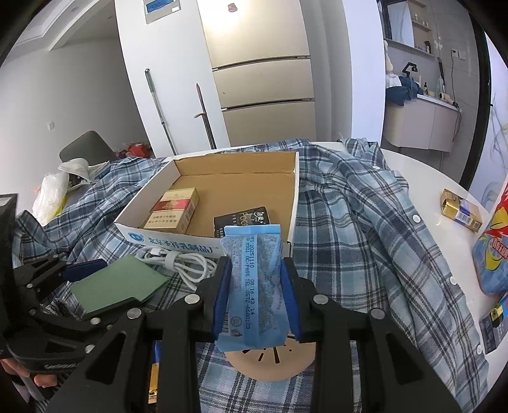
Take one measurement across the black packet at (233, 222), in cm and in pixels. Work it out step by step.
Real size ~ 6.4 cm
Endpoints: (214, 228), (267, 213)
Size in pixels = sqrt((267 - 214)**2 + (228 - 213)**2) = 55 px
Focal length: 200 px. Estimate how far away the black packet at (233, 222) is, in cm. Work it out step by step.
Depth = focal length * real size / size in pixels = 200 * 6.4 / 55 = 23.3 cm
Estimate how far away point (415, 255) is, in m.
0.13
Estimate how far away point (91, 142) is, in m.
0.76
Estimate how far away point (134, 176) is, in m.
0.41
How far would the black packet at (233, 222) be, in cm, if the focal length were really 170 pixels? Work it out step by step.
Depth = focal length * real size / size in pixels = 170 * 6.4 / 55 = 19.8 cm
